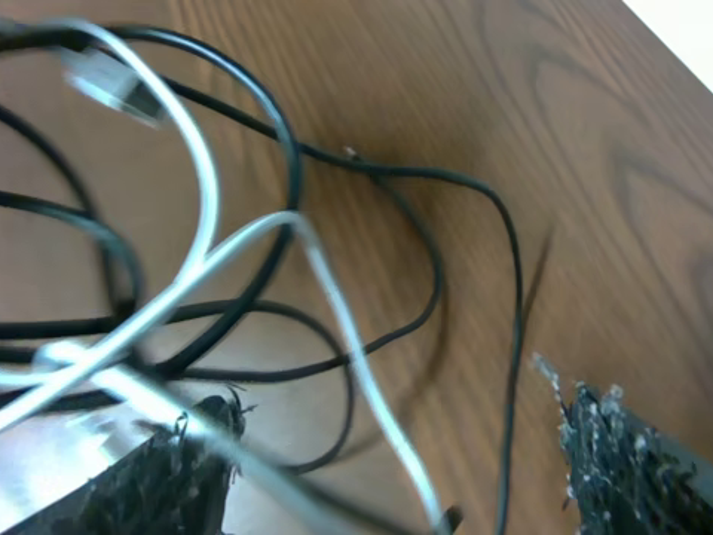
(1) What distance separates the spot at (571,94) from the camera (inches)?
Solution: Depth: 14.4 in.
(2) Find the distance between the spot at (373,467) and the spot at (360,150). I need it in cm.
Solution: About 21.8 cm, straight-line.
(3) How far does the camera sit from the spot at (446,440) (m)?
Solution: It's roughly 0.284 m from the lens.
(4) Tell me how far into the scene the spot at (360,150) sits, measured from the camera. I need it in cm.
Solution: The camera is 36.0 cm from the spot at (360,150).
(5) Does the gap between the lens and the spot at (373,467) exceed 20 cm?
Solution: Yes
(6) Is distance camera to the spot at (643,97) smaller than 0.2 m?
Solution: No
